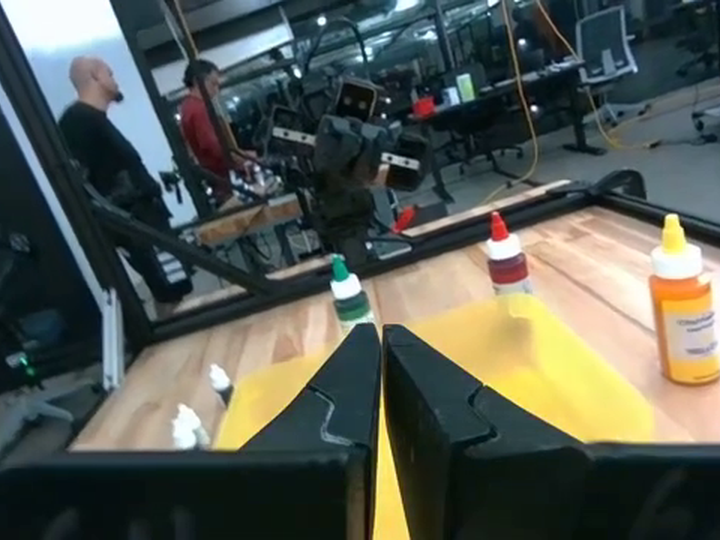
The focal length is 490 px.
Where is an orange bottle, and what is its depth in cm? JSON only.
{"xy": [681, 294], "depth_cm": 31.6}
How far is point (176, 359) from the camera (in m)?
0.691
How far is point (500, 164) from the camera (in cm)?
511.6
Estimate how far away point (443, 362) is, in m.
0.085
